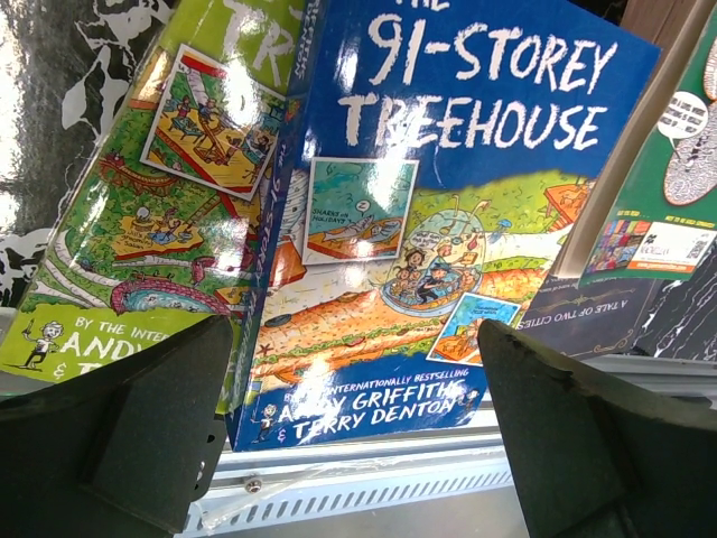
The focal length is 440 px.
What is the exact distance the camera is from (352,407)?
0.661ft

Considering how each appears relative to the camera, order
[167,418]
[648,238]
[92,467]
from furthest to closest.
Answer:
[648,238] > [167,418] > [92,467]

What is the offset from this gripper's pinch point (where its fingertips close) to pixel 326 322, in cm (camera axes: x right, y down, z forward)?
(-1.1, 0.0, 2.1)

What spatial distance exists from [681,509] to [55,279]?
0.568 feet

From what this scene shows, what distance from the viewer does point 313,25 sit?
0.403 ft

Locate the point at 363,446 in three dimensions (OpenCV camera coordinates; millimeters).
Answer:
(2, 123, 308)

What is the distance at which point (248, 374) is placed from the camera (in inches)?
6.74

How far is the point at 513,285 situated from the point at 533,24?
0.346 ft

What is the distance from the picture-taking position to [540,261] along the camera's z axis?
0.647 feet

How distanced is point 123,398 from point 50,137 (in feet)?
0.363

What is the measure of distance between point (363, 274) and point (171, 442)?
0.283 ft

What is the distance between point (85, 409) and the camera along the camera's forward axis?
0.071 meters

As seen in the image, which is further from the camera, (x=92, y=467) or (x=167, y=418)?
(x=167, y=418)

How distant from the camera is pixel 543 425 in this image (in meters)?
0.099

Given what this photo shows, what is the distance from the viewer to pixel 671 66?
6.80 inches

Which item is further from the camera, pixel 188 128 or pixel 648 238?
pixel 648 238

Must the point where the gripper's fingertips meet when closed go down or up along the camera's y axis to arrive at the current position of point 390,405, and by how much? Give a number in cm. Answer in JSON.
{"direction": "down", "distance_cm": 4.4}

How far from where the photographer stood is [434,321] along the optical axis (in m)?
0.192

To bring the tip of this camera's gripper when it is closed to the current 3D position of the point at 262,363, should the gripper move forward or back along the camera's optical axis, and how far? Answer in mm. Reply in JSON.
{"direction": "forward", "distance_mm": 20}

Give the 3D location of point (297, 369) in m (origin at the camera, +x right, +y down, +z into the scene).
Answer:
(-0.025, 0.039, 0.177)

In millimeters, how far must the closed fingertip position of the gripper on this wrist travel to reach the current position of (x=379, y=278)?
27

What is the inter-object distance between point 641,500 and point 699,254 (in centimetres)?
25.5

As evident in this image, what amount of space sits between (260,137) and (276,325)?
67mm

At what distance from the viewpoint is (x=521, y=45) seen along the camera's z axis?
14.0 cm

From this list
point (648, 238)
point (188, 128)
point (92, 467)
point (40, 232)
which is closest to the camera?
point (92, 467)

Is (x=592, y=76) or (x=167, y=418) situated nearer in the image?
(x=167, y=418)

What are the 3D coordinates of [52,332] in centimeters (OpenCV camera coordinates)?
(-11.0, 2.1, 15.4)
